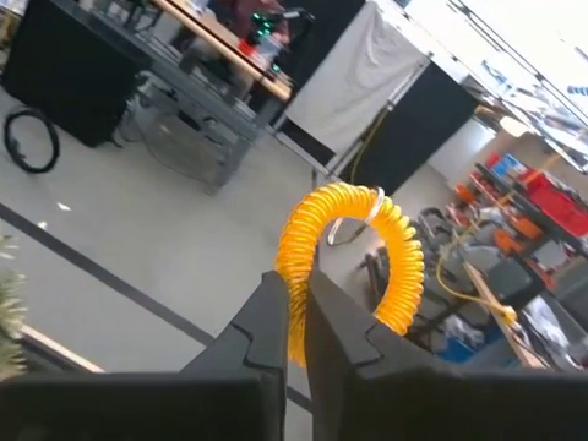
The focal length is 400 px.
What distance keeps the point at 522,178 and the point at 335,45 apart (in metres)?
2.48

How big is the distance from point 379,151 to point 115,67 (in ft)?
10.69

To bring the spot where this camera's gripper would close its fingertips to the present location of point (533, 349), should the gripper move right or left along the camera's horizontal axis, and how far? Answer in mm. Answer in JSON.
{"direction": "right", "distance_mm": 1056}

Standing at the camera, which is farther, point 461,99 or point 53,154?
point 461,99

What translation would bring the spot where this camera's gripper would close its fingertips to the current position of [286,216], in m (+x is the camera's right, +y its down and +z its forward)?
(-0.073, -0.053, 3.096)

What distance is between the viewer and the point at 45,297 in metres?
1.29

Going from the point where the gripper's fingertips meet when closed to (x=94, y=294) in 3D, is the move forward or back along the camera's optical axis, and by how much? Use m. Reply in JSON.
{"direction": "forward", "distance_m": 1.325}

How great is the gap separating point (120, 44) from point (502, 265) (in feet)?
7.93

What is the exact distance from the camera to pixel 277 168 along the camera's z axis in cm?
391.7

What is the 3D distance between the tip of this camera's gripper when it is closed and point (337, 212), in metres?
0.03

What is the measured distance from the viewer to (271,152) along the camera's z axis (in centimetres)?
412.6

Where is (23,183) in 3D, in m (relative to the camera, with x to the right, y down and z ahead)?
(-1.159, -0.161, 1.589)

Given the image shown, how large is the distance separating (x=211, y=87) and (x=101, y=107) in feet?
3.30

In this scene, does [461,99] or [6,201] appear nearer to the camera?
[6,201]

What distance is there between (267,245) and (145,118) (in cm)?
117.7

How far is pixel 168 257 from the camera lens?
1.88 meters

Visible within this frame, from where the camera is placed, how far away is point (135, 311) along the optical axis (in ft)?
4.96

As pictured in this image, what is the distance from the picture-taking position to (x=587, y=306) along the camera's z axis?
177.43 inches

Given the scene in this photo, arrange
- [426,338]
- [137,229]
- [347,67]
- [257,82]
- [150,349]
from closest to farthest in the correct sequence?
[150,349] → [137,229] → [257,82] → [426,338] → [347,67]

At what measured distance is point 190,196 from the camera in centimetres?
242.6

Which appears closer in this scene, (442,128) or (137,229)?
(137,229)

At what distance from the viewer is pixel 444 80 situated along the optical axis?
427.0cm

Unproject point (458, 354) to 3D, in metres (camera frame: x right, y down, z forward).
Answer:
(1.109, 0.912, 2.811)

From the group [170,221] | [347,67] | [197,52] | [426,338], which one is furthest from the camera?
[347,67]

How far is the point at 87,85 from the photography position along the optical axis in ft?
6.46

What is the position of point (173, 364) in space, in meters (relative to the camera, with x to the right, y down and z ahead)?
(-0.456, 0.543, 1.455)

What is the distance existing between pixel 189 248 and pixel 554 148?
470.2 centimetres
